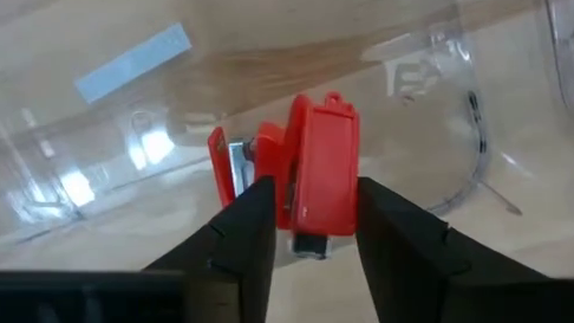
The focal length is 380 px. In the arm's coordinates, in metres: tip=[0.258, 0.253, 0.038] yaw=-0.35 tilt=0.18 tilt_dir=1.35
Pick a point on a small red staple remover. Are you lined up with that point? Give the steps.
Small red staple remover: pixel (305, 154)
Spot straight below the gripper: (315, 201)
Error right in the picture ≈ -0.004 m
Error up in the picture ≈ 0.016 m
Picture right, in the arm's axes = (cos(yaw), sin(yaw)) = (cos(-0.35), sin(-0.35)) = (0.939, -0.343)
Picture up, in the arm's axes = (-sin(yaw), cos(yaw)) = (0.343, 0.939)
Move = error right · picture right + error up · picture up = -0.004 · (0.939, -0.343) + 0.016 · (0.343, 0.939) = (0.002, 0.016) m
Target = tip + move = (0.258, 0.253) + (0.002, 0.016) = (0.260, 0.269) m
Length of the move = √(0.002² + 0.016²) = 0.016 m
Lined up (within 0.02 m)? 0.016 < 0.02, so yes
